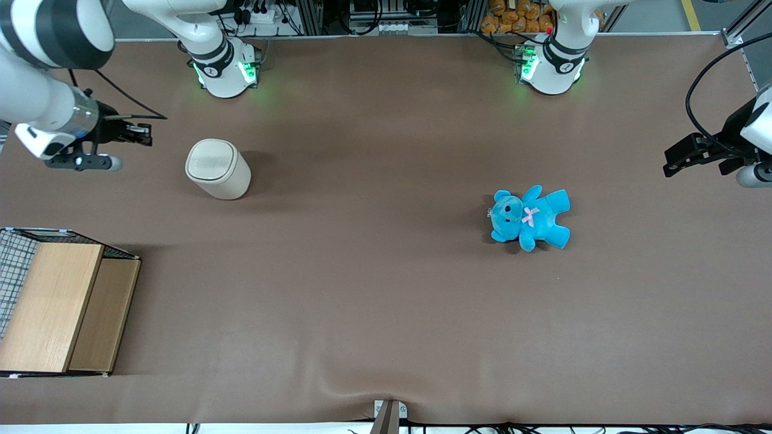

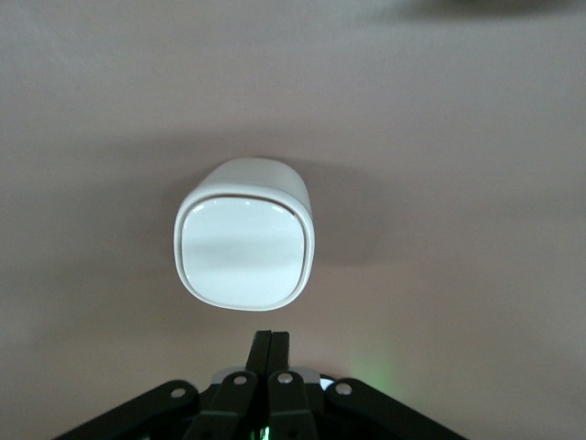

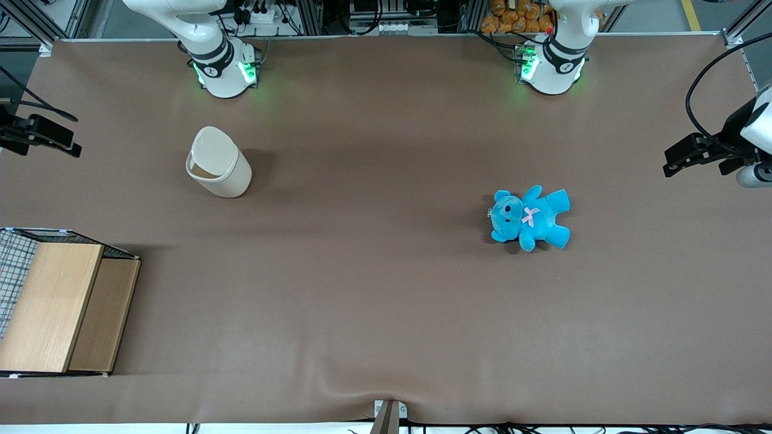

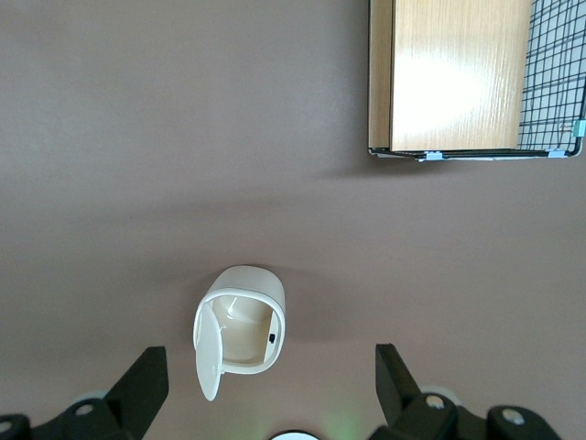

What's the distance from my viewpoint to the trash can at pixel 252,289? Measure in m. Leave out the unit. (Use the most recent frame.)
0.515

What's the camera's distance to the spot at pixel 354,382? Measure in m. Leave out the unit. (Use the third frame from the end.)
0.104

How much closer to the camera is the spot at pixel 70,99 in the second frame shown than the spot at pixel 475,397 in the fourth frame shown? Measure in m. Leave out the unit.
0.272

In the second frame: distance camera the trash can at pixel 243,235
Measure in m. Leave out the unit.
0.323

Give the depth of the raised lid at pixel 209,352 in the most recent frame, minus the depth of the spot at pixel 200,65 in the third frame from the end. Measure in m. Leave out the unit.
0.082

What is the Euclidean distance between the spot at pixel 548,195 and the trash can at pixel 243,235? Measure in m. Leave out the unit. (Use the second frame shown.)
0.388

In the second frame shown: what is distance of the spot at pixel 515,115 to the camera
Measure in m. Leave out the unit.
0.405

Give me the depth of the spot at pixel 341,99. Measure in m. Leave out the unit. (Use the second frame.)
0.404

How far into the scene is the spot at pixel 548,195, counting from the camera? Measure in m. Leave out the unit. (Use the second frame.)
0.442

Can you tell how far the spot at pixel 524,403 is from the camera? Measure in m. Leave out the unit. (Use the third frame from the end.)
0.584

